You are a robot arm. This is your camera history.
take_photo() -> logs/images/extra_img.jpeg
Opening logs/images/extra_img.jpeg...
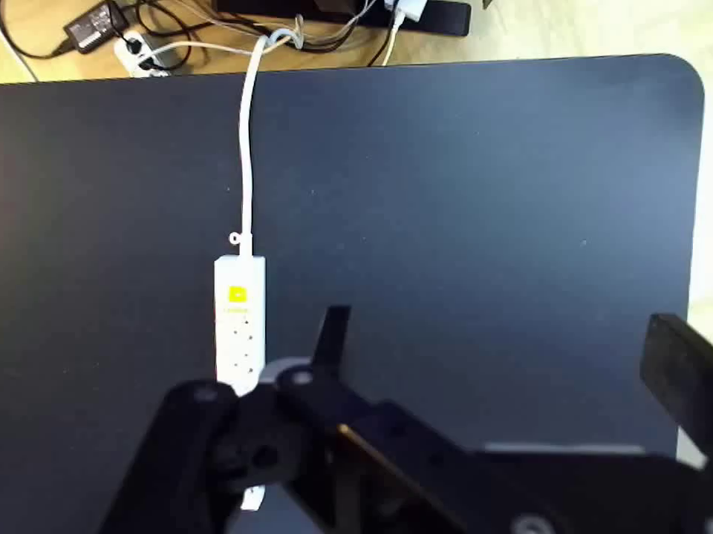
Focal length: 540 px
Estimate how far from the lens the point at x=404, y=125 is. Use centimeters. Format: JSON {"estimate_cm": 62.6}
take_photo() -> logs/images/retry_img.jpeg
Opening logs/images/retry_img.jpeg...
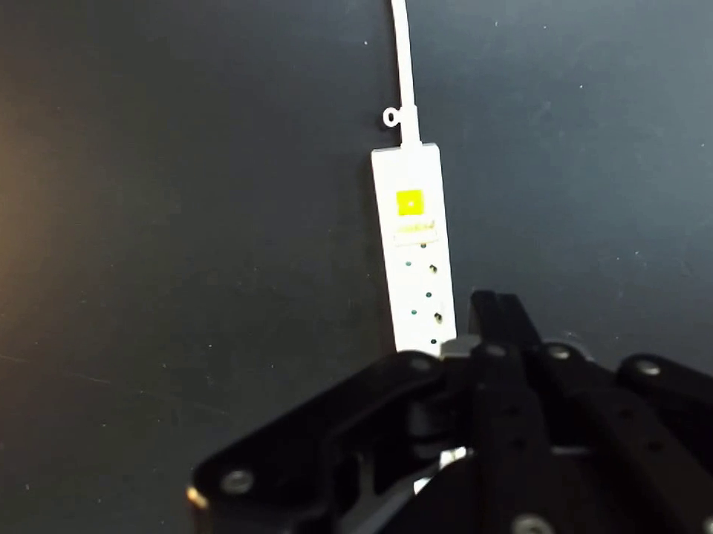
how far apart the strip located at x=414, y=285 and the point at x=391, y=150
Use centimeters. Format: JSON {"estimate_cm": 11.3}
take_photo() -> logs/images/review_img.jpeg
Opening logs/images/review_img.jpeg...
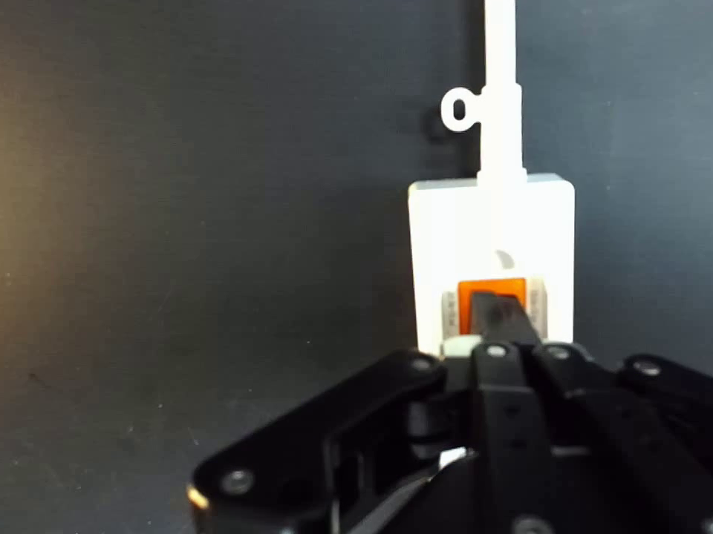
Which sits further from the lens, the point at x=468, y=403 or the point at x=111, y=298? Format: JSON {"estimate": "point at x=111, y=298"}
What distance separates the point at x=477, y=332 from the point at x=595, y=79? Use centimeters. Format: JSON {"estimate_cm": 10.6}
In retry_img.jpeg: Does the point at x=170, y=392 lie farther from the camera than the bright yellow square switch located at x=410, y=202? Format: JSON {"estimate": true}
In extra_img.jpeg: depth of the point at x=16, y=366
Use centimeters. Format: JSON {"estimate_cm": 72.1}
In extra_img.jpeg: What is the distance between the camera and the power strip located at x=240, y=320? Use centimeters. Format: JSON {"estimate_cm": 68.0}
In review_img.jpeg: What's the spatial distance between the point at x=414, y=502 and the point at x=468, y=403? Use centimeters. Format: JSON {"estimate_cm": 4.0}
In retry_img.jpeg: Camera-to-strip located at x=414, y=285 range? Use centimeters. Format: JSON {"estimate_cm": 45.3}
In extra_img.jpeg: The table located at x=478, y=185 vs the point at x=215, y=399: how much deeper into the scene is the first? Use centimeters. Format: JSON {"estimate_cm": 52.7}
